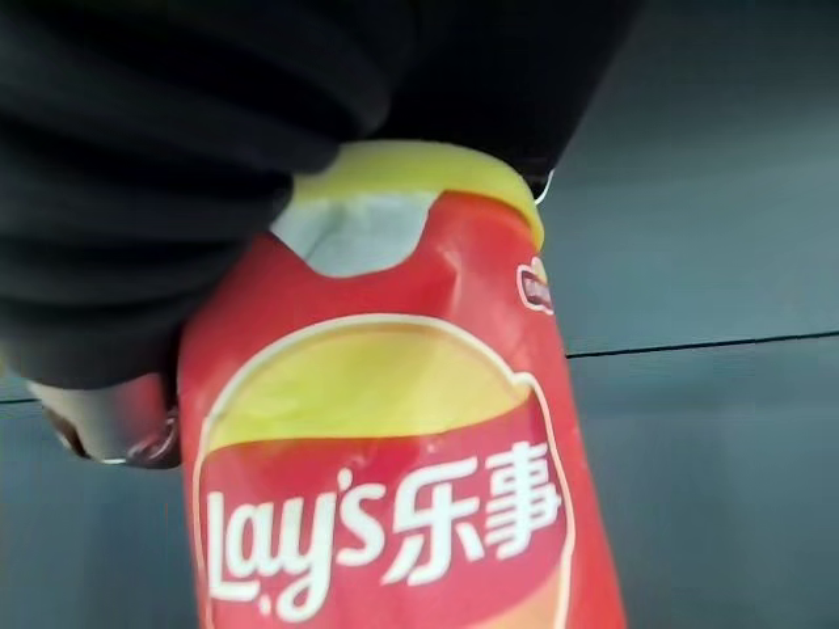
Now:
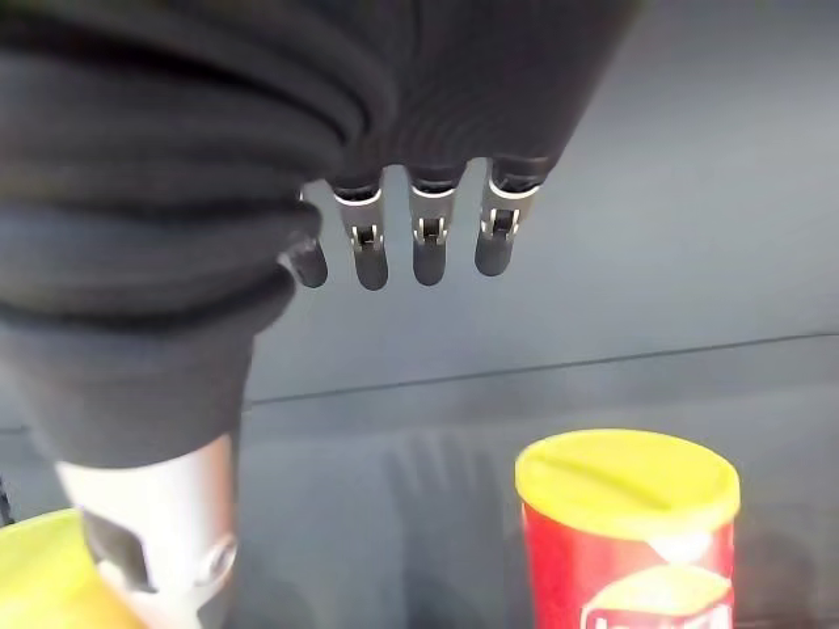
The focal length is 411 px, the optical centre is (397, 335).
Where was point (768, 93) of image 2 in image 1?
[739, 103]
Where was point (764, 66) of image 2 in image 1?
[731, 82]
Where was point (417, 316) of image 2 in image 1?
hidden
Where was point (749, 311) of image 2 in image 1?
[763, 302]
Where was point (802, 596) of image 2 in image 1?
out of view
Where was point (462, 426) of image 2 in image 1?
hidden
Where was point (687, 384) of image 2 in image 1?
[709, 383]
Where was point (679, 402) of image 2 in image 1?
[703, 405]
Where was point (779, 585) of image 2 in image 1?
out of view
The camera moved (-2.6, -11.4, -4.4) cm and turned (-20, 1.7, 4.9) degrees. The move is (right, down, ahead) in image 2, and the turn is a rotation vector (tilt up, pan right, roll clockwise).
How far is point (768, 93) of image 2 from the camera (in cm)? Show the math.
In image 1: (739, 103)
Lens distortion: small
Without the rotation = (739, 103) rotated by (20, -1.7, -4.9) degrees = (799, -176)
Shift in y = -176 - 93 = -269 px
Pixels from centre = -176 - 335 = -511 px
Depth = (focal length × move down - pixels from centre × move ahead) / shift = (411 × (-11.4) - (-511) × (-4.4)) / (-269) = (-4685.4 - 2248.4) / (-269) = -6933.8 / (-269) = 25.8 cm
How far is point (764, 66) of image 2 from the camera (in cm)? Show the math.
In image 1: (731, 82)
Lens distortion: small
Without the rotation = (731, 82) rotated by (20, -1.7, -4.9) degrees = (795, -214)
Shift in y = -214 - 66 = -280 px
Pixels from centre = -214 - 335 = -549 px
Depth = (focal length × move down - pixels from centre × move ahead) / shift = (411 × (-11.4) - (-549) × (-4.4)) / (-280) = (-4685.4 - 2415.6) / (-280) = -7101 / (-280) = 25.4 cm
